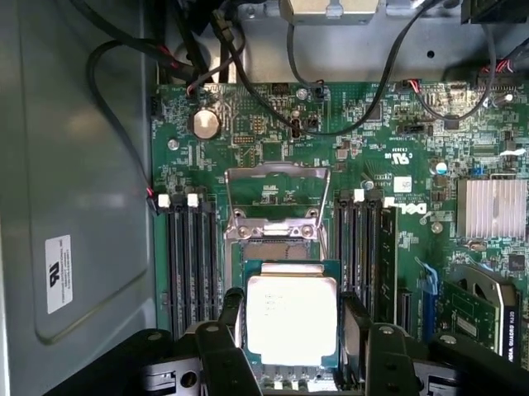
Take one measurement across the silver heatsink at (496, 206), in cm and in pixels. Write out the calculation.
Physical span ~ 4.1 cm
Opposite edges: (496, 180), (496, 237)
Span in pixels = 237 - 180 = 57 px
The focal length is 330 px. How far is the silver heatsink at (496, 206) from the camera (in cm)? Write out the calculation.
Depth = focal length * physical span / span in pixels = 330 * 4.1 / 57 = 23.7 cm
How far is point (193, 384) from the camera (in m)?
0.095
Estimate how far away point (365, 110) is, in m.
0.237
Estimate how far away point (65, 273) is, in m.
0.140
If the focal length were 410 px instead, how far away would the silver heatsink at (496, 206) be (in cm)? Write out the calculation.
Depth = focal length * physical span / span in pixels = 410 * 4.1 / 57 = 29.5 cm
